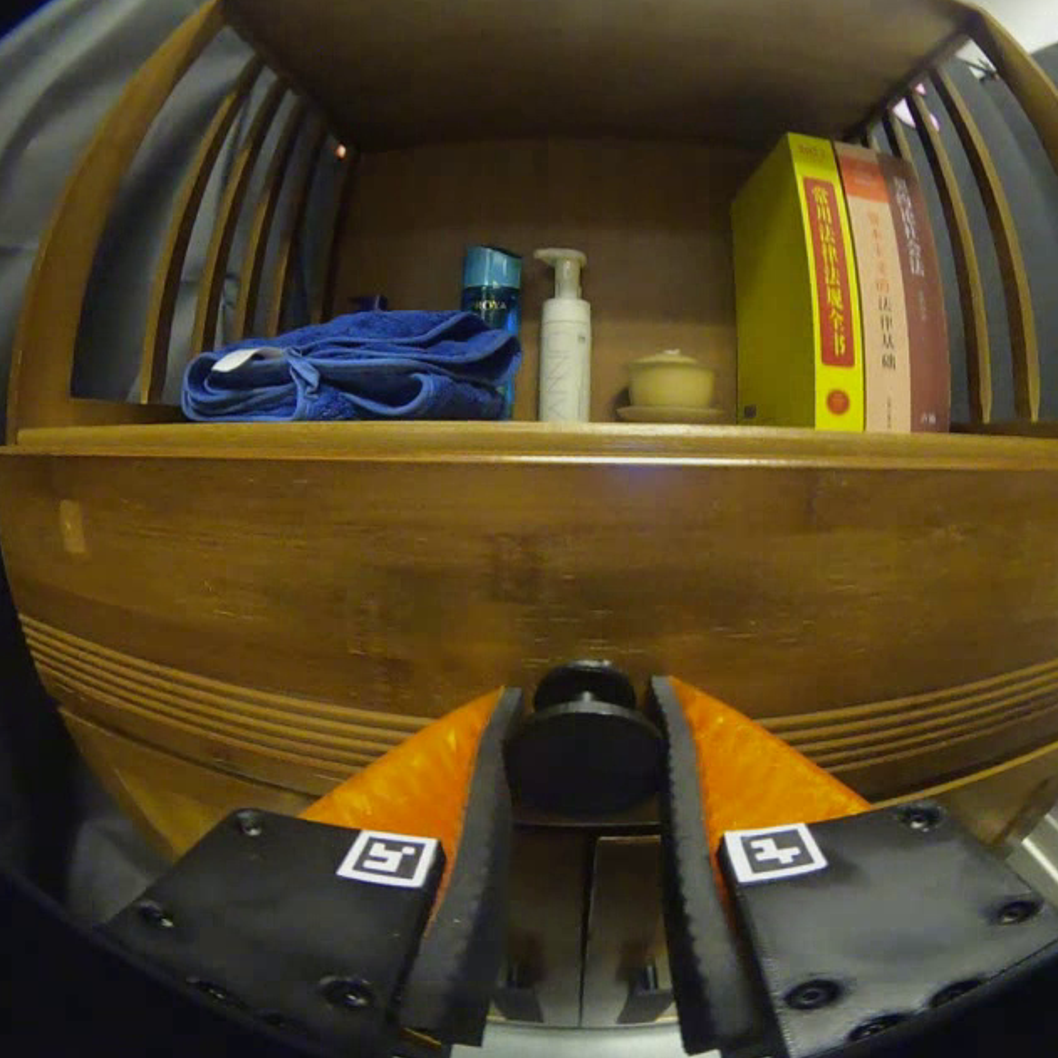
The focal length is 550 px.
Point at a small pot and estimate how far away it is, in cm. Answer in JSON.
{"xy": [668, 379], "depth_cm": 42.7}
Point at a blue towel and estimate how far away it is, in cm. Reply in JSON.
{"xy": [384, 363], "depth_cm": 24.2}
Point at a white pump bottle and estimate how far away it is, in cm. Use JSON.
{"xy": [564, 337], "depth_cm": 46.3}
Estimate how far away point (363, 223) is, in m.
0.50
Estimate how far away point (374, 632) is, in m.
0.14
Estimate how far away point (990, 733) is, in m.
0.14
